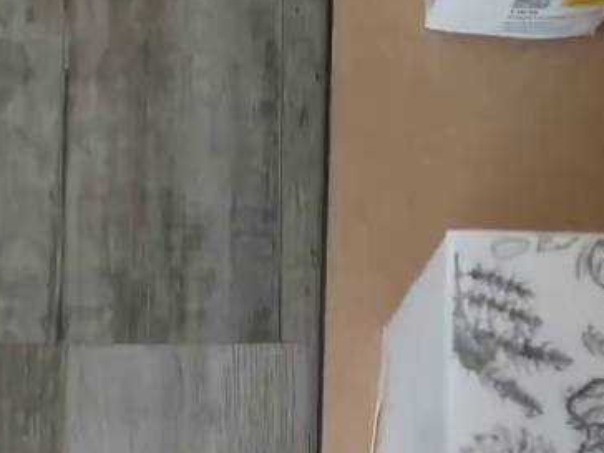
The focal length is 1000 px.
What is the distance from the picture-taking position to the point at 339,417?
0.316 metres

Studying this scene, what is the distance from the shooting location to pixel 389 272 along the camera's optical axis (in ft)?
1.060

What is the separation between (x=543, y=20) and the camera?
316 mm

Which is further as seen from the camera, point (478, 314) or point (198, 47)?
point (198, 47)

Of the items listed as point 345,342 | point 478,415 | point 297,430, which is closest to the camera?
point 478,415

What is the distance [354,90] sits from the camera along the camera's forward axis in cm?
33.6

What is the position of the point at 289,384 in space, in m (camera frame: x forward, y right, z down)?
(0.391, -0.005, 0.062)

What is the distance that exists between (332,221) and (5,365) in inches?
5.88

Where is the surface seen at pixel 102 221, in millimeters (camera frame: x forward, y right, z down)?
(404, -79, -2)

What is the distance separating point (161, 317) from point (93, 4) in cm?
13.3

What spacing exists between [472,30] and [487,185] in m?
0.052

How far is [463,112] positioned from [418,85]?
0.018m

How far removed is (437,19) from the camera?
1.069 ft

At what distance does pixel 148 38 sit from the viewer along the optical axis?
0.417 meters

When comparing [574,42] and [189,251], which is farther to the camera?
[189,251]

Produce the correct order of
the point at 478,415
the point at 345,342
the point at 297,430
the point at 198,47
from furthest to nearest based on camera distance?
the point at 198,47, the point at 297,430, the point at 345,342, the point at 478,415

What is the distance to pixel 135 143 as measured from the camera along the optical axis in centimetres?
40.9

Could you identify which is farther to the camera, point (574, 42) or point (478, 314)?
point (574, 42)

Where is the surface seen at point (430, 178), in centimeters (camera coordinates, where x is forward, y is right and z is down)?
(32.8, 4.2, -1.6)

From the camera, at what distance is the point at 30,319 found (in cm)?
39.6

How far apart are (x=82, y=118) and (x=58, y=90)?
0.050 ft

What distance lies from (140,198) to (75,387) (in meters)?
0.077

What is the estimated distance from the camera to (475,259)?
0.145 m
